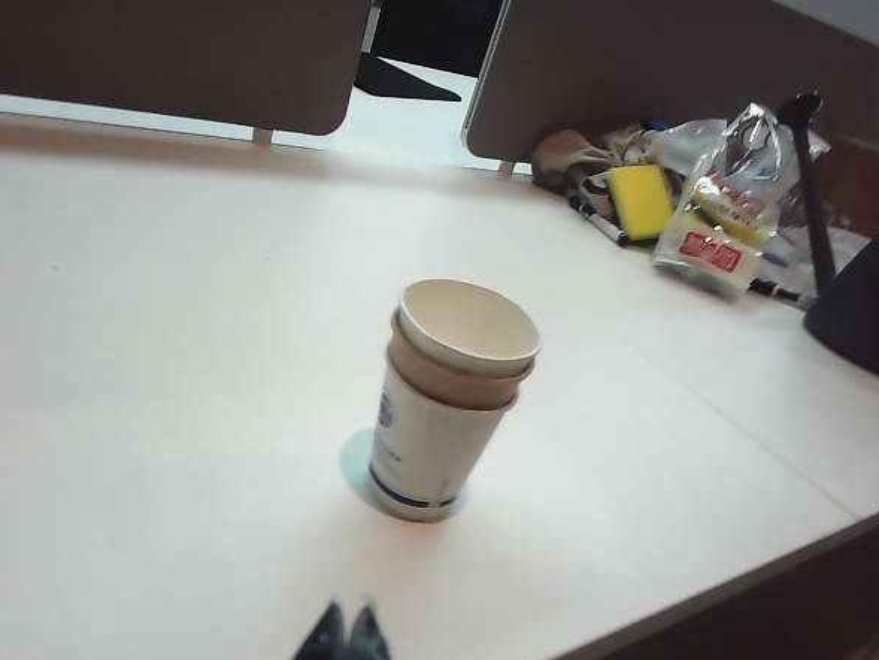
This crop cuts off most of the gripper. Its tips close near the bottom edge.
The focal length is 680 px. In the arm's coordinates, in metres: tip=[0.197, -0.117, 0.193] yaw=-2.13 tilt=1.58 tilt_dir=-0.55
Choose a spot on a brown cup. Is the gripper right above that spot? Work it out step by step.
Brown cup: at (452, 387)
Going straight down, the gripper lands: below the picture
Error right in the picture ≈ 0.041 m
Error up in the picture ≈ 0.205 m
Picture right, in the arm's axes = (cos(yaw), sin(yaw)) = (cos(-2.13), sin(-2.13)) = (-0.531, -0.848)
Picture up, in the arm's axes = (-sin(yaw), cos(yaw)) = (0.848, -0.531)
Move = error right × picture right + error up × picture up = 0.041 × (-0.531, -0.848) + 0.205 × (0.848, -0.531) = (0.152, -0.144) m
New position = tip + move = (0.197, -0.117) + (0.152, -0.144) = (0.349, -0.261) m
Distance to move = √(0.152² + (-0.144)²) = 0.209 m
Lined up (within 0.02 m)? 0.209 ≥ 0.02, so no
